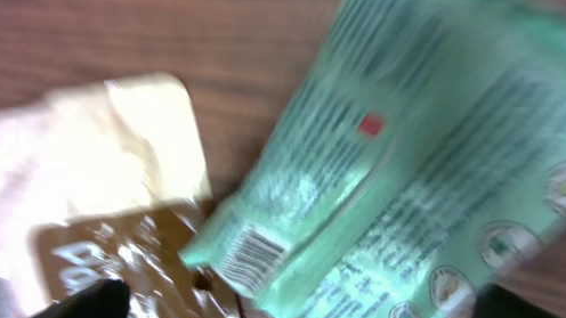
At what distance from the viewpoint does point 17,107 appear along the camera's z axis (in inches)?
6.14

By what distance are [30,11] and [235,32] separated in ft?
0.271

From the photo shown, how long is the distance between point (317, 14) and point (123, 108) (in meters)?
0.079

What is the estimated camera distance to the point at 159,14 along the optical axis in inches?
4.94

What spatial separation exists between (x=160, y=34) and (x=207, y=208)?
6.3cm

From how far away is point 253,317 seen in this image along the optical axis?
0.148 m

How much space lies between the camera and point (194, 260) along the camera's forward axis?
0.140 metres

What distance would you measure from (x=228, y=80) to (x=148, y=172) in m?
0.049

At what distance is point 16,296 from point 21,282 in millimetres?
10

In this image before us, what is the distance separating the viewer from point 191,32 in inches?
4.87

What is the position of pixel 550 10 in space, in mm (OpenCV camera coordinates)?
(69, -38, 91)

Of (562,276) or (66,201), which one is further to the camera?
(66,201)

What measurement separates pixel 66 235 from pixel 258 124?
0.085m

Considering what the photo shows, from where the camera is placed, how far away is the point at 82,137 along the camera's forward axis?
14.6 cm

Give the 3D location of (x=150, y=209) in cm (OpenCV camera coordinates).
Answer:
(-5.0, 1.9, 14.1)

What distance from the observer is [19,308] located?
158mm

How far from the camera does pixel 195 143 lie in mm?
134

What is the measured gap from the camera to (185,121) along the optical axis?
5.24 inches

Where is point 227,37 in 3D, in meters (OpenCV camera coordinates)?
(-0.018, -0.039, 0.120)

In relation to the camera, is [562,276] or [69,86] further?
[69,86]
